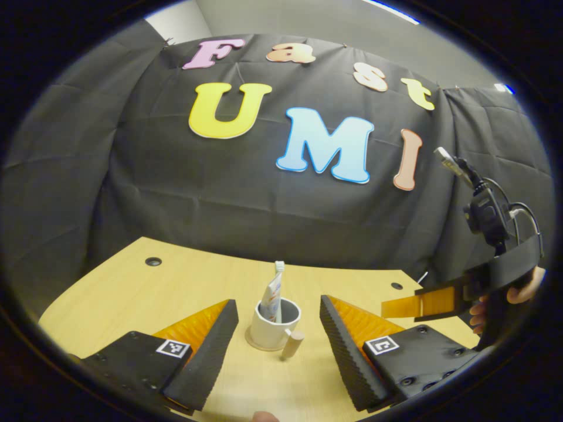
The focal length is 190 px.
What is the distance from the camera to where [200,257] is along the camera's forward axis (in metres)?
0.660

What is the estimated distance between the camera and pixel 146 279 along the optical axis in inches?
16.92

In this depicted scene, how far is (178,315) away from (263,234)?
55.3 cm

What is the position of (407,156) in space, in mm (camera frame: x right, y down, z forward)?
(689, -346, 821)

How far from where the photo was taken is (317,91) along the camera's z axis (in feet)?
2.540

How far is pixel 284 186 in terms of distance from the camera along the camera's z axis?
0.820 m

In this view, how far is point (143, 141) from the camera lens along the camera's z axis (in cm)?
70.3

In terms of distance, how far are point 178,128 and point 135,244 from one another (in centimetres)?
63.3

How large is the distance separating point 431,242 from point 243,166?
129.1cm

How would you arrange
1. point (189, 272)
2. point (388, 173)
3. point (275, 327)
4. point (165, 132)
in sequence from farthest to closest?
1. point (388, 173)
2. point (165, 132)
3. point (189, 272)
4. point (275, 327)

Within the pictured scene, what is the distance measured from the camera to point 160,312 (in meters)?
0.326

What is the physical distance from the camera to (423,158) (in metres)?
0.870

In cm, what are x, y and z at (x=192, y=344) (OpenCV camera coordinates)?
(-4.7, 8.0, 6.7)

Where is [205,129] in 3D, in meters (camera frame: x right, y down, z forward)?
(-0.346, -0.429, 0.742)

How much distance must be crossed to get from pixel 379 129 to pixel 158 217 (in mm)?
1230

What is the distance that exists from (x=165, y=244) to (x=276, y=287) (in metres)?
0.600

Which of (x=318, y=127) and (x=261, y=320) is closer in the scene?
(x=261, y=320)

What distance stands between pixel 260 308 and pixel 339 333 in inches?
12.15

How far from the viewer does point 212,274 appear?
0.572 metres

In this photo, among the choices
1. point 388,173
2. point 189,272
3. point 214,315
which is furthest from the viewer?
point 388,173

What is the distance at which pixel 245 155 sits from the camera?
0.783 m

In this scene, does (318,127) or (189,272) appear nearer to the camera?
(189,272)
